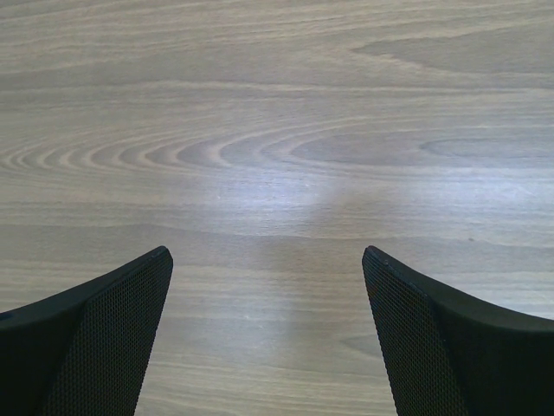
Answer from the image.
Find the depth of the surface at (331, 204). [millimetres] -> The depth is 258 mm.
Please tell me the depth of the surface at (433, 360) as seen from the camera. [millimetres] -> 82 mm, roughly.
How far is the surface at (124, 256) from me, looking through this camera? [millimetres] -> Depth: 283 mm.
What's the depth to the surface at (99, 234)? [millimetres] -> Close to 286 mm.
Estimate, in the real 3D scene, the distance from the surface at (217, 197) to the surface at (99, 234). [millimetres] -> 109 mm
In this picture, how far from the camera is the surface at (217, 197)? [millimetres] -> 270 mm, roughly.
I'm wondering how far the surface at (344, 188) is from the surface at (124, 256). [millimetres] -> Looks like 189 mm.
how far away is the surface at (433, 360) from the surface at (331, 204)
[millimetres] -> Around 180 mm, point to point.
